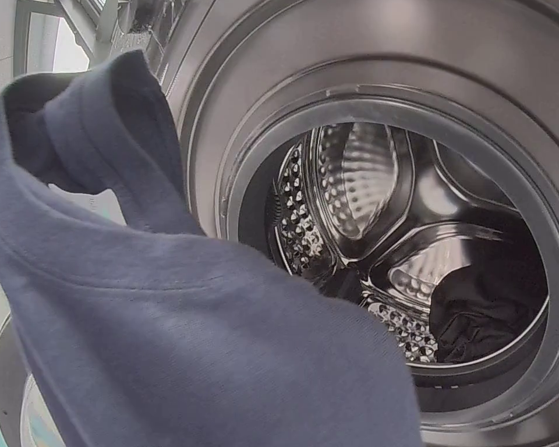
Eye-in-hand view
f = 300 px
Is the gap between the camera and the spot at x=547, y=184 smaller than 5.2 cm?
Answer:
no
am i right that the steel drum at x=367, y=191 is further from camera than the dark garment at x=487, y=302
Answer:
yes
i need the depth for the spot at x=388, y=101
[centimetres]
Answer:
~16.5 cm
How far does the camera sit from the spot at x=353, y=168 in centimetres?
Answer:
~52.8 cm
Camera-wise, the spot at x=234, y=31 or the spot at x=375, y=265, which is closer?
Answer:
the spot at x=234, y=31
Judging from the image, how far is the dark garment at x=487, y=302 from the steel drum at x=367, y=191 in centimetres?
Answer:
~28.4 cm
